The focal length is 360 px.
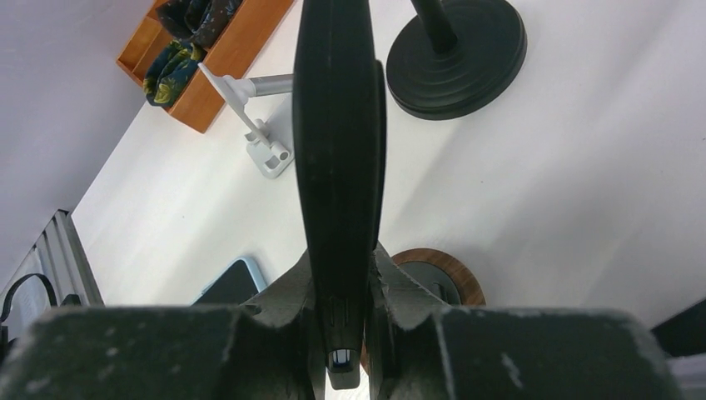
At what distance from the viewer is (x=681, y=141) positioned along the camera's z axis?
199mm

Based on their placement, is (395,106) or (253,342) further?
(395,106)

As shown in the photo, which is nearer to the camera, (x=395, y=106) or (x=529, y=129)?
(x=529, y=129)

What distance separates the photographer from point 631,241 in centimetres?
19.6

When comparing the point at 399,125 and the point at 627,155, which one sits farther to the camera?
the point at 399,125

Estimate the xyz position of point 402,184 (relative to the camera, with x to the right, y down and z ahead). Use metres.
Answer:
(0.040, -0.013, 0.283)

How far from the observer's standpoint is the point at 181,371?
0.102 feet

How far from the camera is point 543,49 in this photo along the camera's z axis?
10.21 inches

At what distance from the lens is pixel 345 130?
0.214 feet

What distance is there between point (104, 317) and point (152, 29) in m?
0.68

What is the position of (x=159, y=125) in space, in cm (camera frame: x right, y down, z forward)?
(-28.1, -11.1, 52.4)

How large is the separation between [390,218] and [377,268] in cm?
17.6

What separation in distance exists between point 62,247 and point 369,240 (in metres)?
0.66

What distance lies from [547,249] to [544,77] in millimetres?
123

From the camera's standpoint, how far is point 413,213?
270 mm

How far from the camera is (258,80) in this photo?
0.32 meters

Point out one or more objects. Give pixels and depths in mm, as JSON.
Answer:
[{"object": "phone", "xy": [232, 285], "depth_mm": 328}]

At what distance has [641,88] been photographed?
8.60 inches
